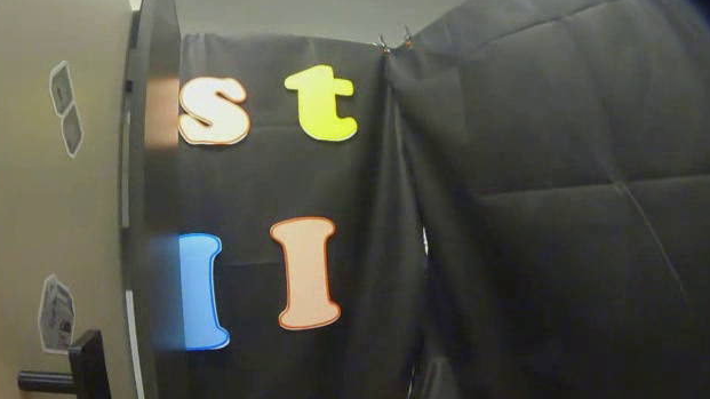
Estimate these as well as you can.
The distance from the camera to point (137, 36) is 294 millimetres.
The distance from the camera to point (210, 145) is 794 millimetres.
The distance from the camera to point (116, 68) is 255 millimetres.
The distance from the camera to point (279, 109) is 917 millimetres.
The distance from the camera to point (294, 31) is 1046 millimetres.
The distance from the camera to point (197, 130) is 785 millimetres.
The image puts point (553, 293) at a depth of 558 millimetres.
